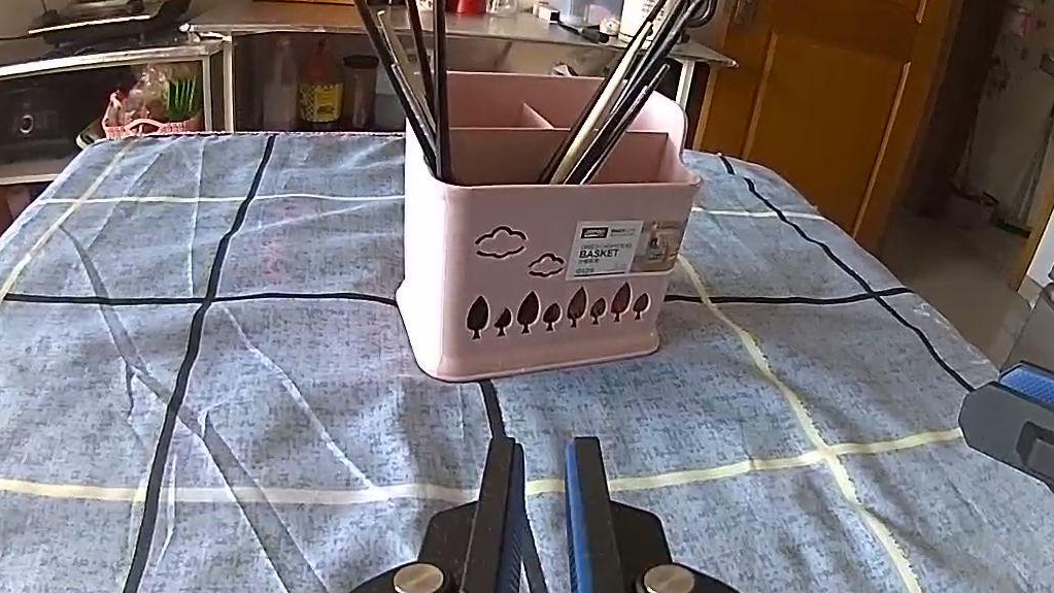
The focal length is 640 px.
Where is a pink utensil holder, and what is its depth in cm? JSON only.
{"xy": [520, 274], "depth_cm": 32.0}
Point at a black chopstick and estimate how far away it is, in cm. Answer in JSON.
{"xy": [395, 70], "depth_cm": 26.7}
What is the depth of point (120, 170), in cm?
48.9
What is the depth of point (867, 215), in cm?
186.7
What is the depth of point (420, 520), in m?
0.248
